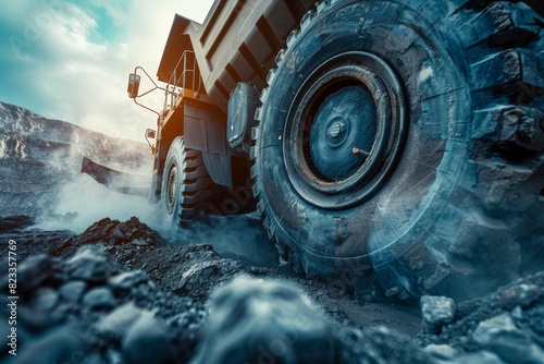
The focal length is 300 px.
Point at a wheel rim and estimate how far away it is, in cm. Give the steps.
Position in the image: (344, 131)
Opposite edges: (319, 206), (369, 53)
Size in the image = √((369 − 319)² + (206 − 53)²) = 161 px
Physical size ≈ 124.0 cm
Depth = focal length × physical size ÷ size in the image = 300 × 124.0 ÷ 161 = 231.1 cm
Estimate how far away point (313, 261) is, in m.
2.280
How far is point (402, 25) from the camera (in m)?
1.981
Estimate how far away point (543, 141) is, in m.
1.655
